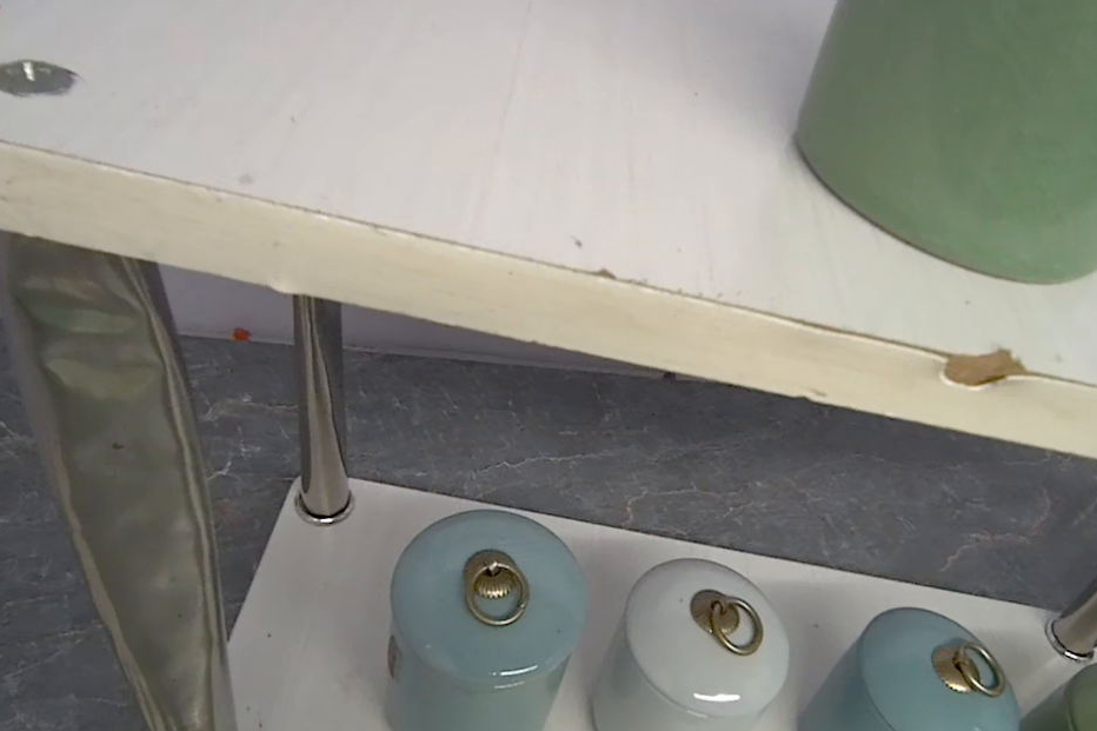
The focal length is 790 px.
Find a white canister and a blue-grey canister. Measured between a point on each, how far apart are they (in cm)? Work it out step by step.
White canister: at (689, 682), depth ≈ 32.6 cm
Blue-grey canister: at (916, 716), depth ≈ 34.0 cm
Gap across the image ≈ 10.1 cm
Depth gap = 34.0 - 32.6 = 1.4 cm
Straight-line distance = √(gap across the image² + depth gap²) = √(10.1² + 1.4²) = 10.2 cm
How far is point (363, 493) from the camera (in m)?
0.451
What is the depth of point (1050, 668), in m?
0.481
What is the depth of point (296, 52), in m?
0.160
